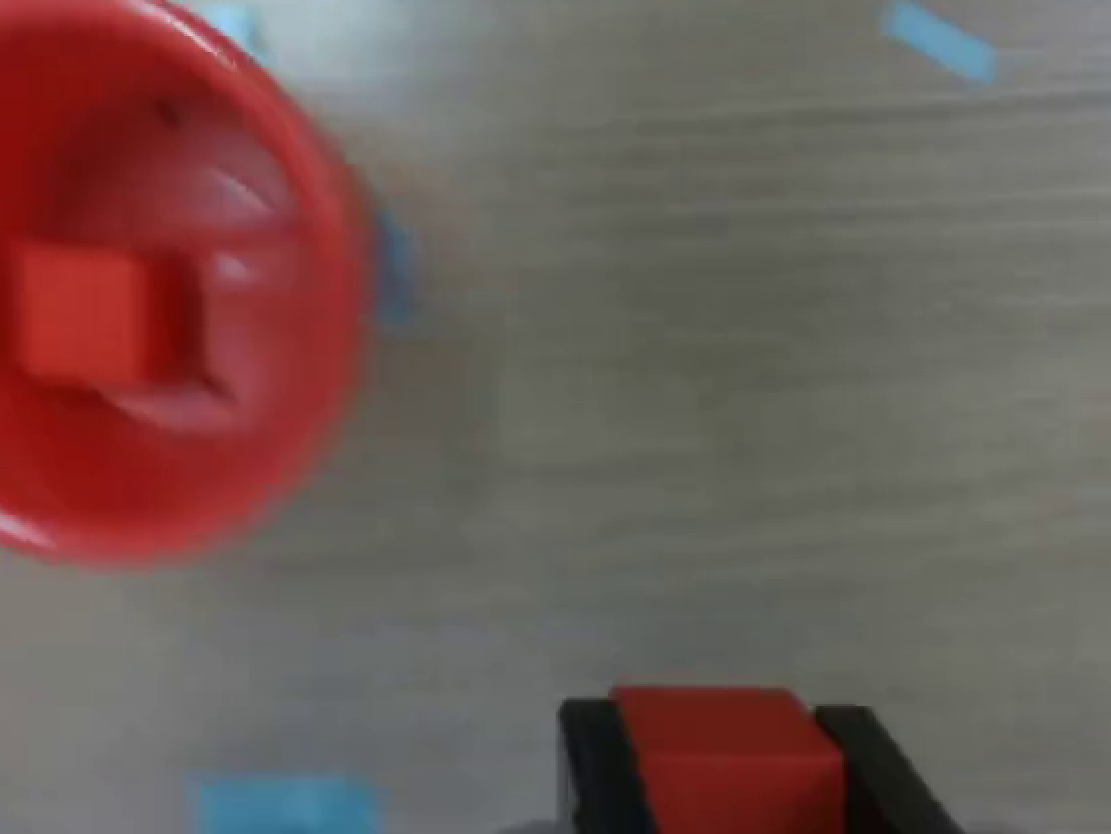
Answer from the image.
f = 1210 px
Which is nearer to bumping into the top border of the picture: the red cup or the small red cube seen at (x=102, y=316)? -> the red cup
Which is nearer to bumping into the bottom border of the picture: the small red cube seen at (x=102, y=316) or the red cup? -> the small red cube
